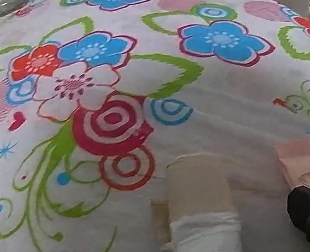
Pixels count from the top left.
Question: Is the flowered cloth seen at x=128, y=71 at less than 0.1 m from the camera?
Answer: Nope.

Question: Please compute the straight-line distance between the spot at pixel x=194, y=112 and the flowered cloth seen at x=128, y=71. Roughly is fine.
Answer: 0.07 m.

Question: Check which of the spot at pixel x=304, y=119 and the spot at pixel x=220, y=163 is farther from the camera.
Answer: The spot at pixel x=304, y=119.

